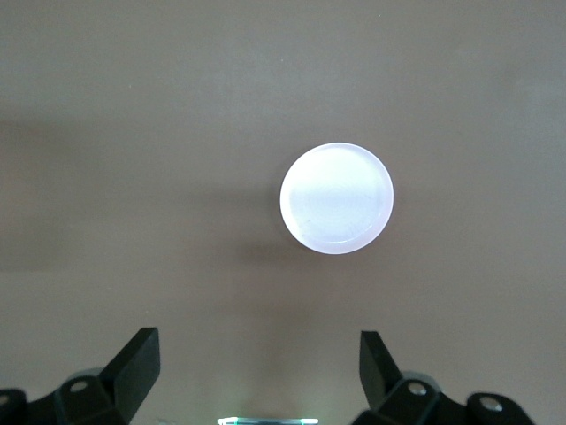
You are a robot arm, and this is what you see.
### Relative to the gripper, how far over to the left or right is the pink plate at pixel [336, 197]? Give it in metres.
Right 0.10 m.

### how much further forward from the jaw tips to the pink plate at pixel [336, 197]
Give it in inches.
16 in.

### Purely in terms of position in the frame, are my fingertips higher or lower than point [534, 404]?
Higher.

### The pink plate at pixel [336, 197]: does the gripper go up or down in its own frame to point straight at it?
Up.

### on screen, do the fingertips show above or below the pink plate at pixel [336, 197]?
Below.

